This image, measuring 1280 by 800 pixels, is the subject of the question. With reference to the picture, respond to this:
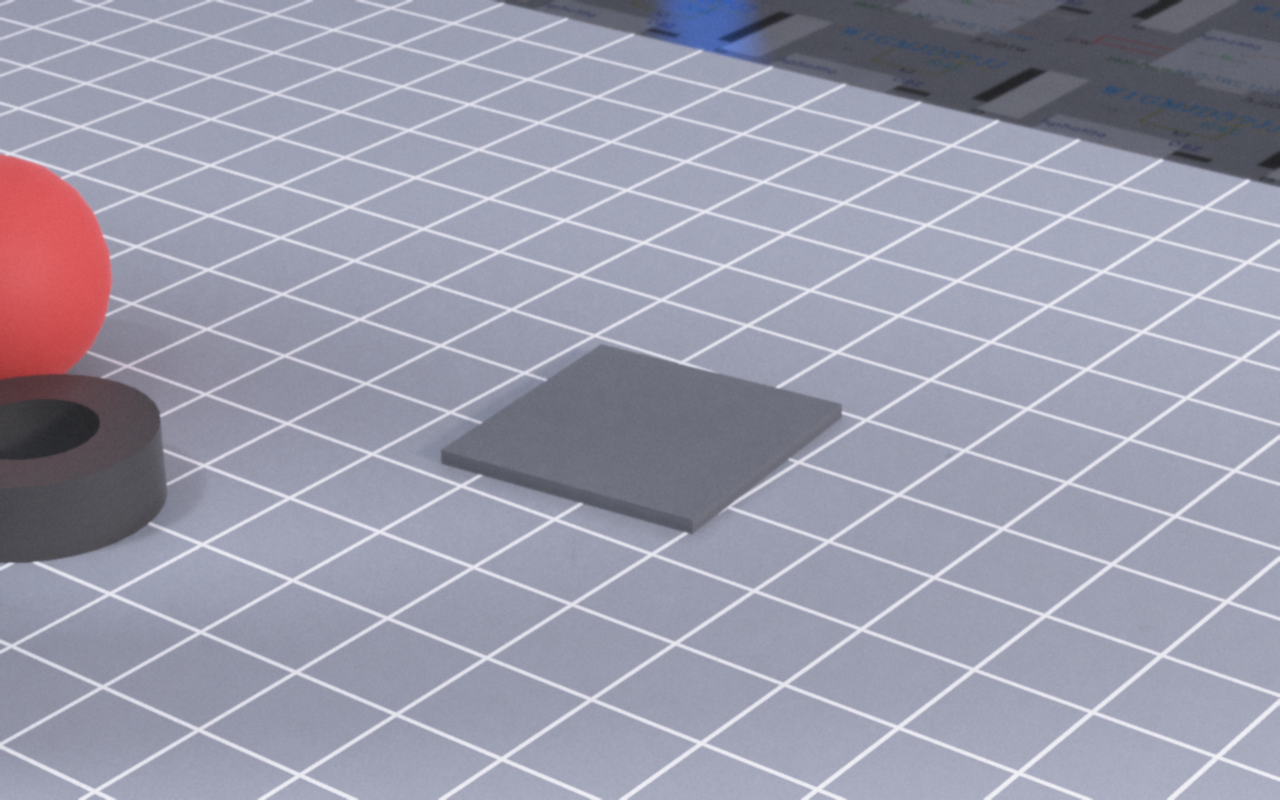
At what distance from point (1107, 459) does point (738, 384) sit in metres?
0.094

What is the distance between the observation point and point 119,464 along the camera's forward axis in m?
0.683

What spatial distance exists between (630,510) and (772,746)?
4.06 inches

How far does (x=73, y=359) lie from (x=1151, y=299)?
28.1 centimetres

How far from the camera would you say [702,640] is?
644mm

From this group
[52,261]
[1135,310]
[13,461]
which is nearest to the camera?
[13,461]

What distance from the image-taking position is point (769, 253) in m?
0.835

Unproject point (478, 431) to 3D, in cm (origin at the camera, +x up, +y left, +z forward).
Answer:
(-0.8, 3.9, 72.9)

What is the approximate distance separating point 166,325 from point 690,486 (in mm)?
172

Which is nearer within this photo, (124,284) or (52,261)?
(52,261)

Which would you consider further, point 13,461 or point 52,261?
point 52,261

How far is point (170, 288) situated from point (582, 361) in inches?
5.02

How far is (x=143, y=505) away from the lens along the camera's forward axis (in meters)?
0.693

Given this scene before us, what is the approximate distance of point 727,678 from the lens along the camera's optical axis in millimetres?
630

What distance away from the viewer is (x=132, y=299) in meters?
0.814

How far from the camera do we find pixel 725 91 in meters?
0.954

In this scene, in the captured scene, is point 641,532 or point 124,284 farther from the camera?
point 124,284

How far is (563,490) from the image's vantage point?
704mm

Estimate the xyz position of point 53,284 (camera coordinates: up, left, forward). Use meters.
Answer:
(0.028, 0.141, 0.730)

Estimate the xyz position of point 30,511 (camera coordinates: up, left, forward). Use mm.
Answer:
(-25, 136, 675)

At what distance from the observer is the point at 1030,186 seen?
0.876m

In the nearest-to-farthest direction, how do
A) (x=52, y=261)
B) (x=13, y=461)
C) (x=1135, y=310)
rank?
(x=13, y=461), (x=52, y=261), (x=1135, y=310)

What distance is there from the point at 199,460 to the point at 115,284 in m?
0.114
